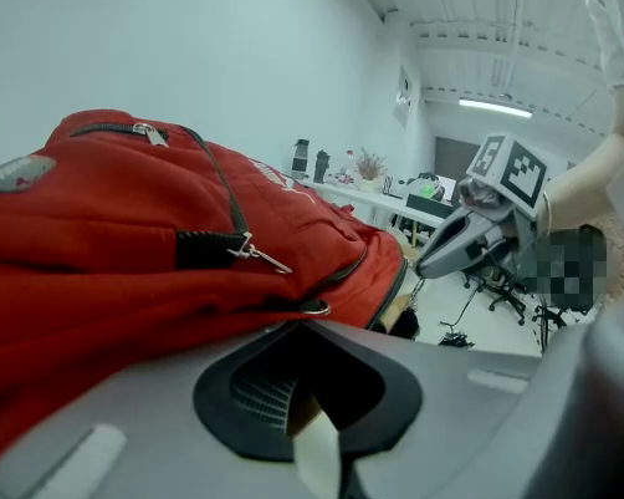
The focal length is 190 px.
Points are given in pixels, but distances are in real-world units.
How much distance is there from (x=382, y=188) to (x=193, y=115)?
1.706m

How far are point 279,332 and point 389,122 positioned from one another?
81.45 inches

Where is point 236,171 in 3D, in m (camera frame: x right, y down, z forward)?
(-0.070, -0.074, 0.158)

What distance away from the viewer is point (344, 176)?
3.294ft

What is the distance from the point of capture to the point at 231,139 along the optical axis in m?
0.823

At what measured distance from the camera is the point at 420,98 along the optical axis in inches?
100.30

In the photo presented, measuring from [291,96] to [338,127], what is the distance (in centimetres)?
55.6

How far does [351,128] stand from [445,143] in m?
4.237

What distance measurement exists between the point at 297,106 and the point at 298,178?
495 millimetres

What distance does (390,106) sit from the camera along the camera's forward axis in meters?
1.458

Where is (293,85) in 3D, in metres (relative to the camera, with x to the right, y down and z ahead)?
(-0.088, -1.016, 0.913)

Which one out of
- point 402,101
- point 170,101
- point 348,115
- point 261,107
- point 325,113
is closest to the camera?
point 170,101

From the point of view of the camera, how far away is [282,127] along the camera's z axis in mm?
1010

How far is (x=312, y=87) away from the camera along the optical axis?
3.335ft

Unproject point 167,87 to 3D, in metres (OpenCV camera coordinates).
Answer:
(-0.601, -0.682, 0.486)

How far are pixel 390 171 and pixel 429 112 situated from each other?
2.629 meters

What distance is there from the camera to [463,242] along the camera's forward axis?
0.186m

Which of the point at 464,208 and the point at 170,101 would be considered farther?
the point at 170,101

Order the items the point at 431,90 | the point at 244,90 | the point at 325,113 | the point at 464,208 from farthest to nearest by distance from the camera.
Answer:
the point at 431,90 > the point at 325,113 > the point at 244,90 > the point at 464,208

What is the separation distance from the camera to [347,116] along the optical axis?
139.1 cm

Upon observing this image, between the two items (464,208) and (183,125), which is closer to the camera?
(464,208)

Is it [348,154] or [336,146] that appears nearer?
[348,154]

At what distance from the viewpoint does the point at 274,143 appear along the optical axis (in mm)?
1022
